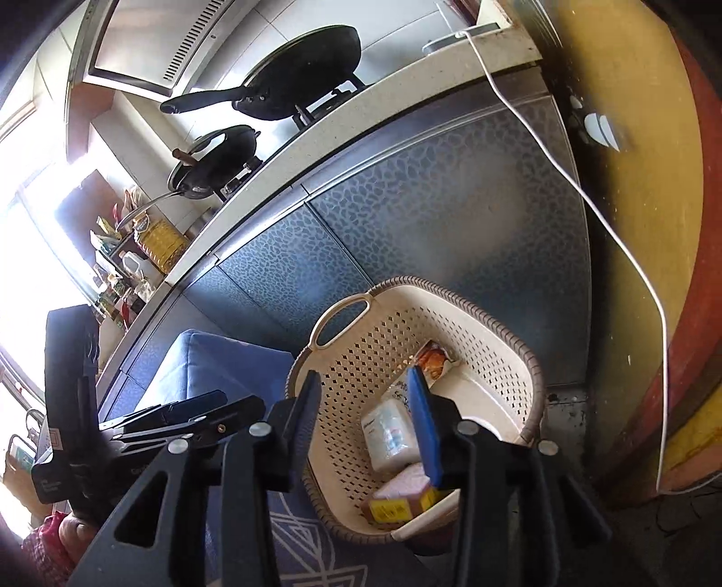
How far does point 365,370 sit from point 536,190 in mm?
340

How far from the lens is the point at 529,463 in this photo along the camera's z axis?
6.1 centimetres

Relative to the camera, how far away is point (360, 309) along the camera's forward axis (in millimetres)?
535

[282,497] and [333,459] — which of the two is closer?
[282,497]

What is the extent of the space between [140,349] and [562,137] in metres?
1.152

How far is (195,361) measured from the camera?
0.350 m

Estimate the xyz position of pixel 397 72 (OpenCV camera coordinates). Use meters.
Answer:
(0.034, -0.233, 0.198)

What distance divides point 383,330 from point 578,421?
590 millimetres

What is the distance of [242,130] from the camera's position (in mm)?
610

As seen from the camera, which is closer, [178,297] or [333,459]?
[333,459]

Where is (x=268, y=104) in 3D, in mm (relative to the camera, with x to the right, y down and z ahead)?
(-183, -393, 405)

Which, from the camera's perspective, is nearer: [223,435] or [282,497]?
[223,435]

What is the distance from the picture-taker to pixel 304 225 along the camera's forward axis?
1.436 ft

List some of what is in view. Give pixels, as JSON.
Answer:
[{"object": "white cord", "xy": [628, 253]}]

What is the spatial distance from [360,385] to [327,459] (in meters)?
0.148

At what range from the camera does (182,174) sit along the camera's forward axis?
0.572 meters

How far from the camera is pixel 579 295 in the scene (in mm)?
337

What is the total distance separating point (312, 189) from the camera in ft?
1.230
